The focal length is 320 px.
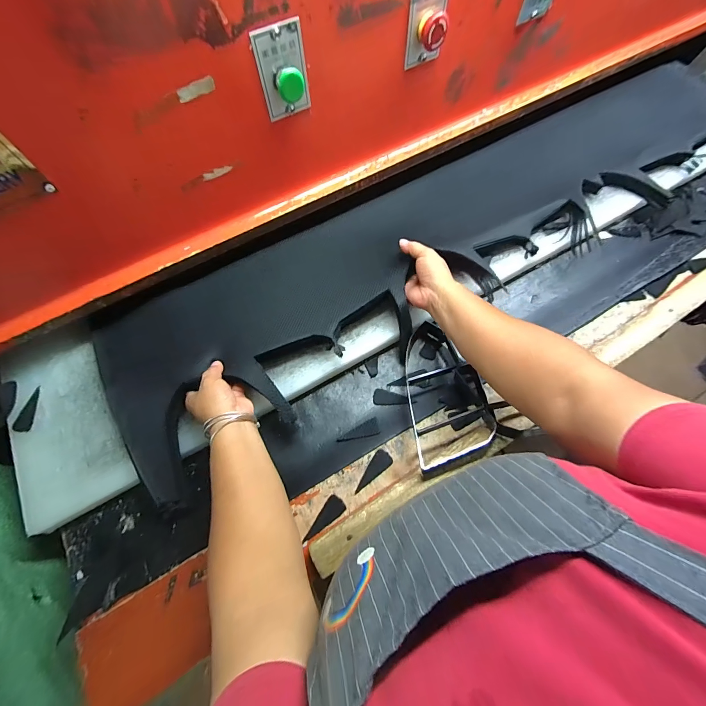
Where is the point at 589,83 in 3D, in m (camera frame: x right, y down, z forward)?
(0.490, -0.560, 0.660)

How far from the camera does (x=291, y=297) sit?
705mm

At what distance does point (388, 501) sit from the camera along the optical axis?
420 mm

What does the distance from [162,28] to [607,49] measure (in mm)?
811

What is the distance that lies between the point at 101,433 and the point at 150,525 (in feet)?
0.51

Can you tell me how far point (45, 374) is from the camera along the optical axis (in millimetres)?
518

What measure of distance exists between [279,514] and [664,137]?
3.241ft

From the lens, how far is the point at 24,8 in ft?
0.84

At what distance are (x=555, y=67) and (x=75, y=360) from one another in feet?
3.31

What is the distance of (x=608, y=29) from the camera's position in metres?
0.59

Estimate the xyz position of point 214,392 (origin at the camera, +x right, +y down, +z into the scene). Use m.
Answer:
(-0.185, 0.053, 0.424)

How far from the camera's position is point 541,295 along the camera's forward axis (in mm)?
599

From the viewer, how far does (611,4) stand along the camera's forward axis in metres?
0.56

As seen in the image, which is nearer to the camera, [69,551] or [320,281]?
[69,551]

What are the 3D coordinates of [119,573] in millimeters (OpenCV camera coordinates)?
(-316, 298, 430)

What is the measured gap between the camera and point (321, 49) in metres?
0.39

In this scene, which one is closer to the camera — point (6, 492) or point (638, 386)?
point (638, 386)

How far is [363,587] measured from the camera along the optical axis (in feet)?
0.76

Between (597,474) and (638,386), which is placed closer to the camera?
(597,474)

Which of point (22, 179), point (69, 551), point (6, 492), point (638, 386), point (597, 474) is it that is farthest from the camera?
point (6, 492)

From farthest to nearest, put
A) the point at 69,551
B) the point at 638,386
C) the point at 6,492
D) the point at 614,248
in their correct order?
1. the point at 614,248
2. the point at 6,492
3. the point at 69,551
4. the point at 638,386

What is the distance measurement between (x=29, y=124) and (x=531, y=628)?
0.57 m

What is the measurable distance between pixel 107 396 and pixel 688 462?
65.1 centimetres
